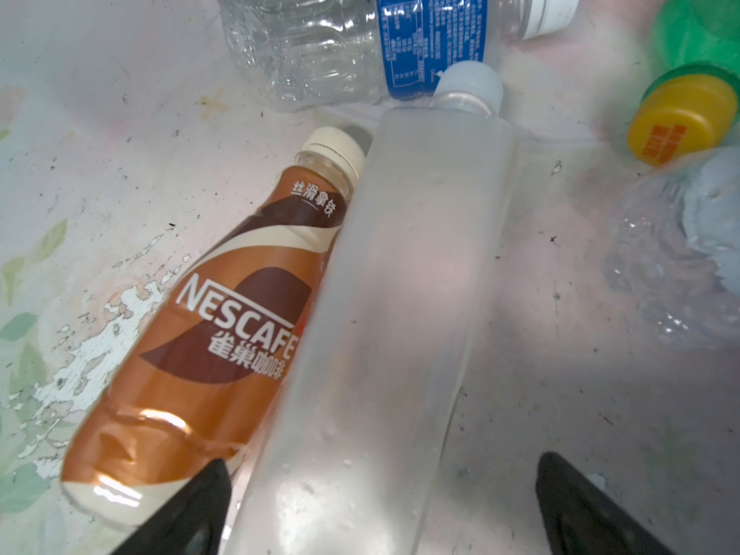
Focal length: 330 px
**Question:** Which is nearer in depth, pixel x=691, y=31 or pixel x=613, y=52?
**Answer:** pixel x=691, y=31

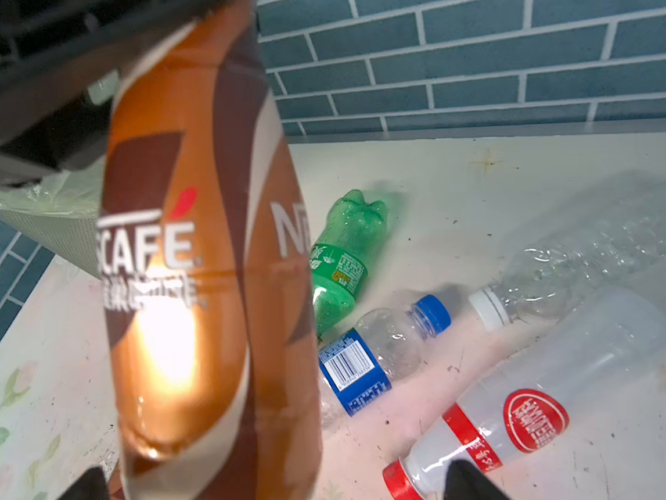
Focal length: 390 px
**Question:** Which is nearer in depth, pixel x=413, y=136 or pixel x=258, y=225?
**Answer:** pixel x=258, y=225

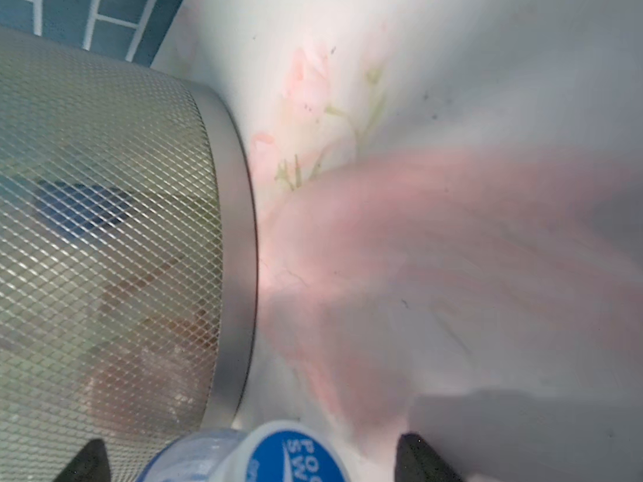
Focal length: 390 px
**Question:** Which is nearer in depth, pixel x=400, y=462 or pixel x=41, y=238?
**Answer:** pixel x=400, y=462

